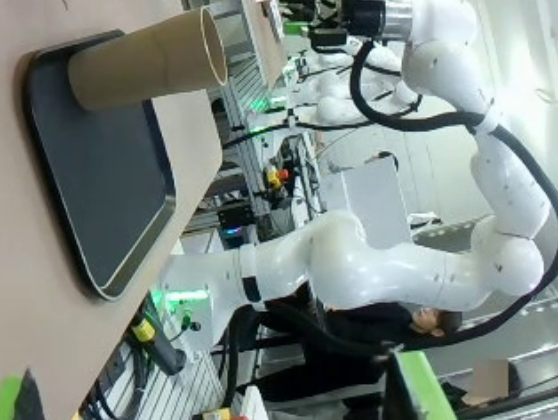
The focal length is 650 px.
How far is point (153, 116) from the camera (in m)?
0.90
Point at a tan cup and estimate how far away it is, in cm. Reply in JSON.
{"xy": [175, 56], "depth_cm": 63.6}
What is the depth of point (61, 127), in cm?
63.6
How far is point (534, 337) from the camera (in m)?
4.22
